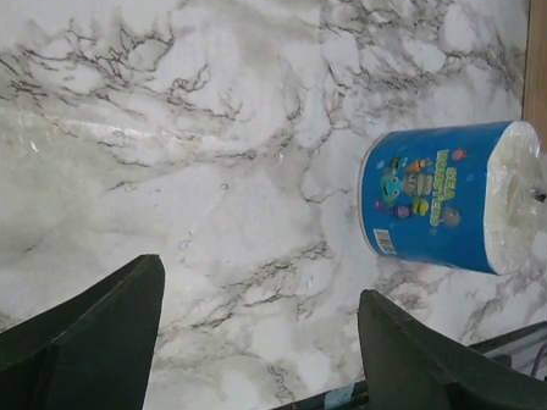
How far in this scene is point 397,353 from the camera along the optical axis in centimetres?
9.8

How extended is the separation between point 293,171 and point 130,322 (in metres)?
0.22

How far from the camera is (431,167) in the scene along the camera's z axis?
339 millimetres

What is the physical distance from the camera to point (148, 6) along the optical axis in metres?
0.25

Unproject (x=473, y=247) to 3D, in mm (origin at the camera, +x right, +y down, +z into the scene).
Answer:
(135, 29, 320)

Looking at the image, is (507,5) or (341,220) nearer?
(341,220)

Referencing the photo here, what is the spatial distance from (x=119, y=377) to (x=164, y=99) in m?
0.18

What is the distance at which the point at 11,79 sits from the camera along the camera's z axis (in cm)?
20.7

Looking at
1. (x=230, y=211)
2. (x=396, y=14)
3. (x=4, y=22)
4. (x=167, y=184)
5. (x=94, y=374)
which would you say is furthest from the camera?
(x=396, y=14)

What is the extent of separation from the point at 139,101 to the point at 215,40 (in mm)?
63

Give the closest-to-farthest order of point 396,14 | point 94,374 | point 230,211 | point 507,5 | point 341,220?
1. point 94,374
2. point 230,211
3. point 341,220
4. point 396,14
5. point 507,5

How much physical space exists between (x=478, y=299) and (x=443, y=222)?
0.28 meters

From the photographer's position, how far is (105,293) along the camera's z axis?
4.52 inches

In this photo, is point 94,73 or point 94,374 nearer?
point 94,374

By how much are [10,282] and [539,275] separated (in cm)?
72.7

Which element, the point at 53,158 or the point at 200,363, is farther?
the point at 200,363

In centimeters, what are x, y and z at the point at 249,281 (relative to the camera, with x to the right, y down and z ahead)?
(-1.5, 4.9, 30.6)

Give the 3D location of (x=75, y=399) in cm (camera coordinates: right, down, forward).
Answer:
(-3.7, 3.6, 8.5)

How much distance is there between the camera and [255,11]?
30.1 cm

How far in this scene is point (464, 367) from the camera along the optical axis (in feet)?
0.27

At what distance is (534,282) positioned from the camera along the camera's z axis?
2.299 feet

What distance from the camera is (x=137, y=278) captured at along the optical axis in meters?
0.13

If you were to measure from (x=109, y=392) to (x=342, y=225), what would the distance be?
0.28 m
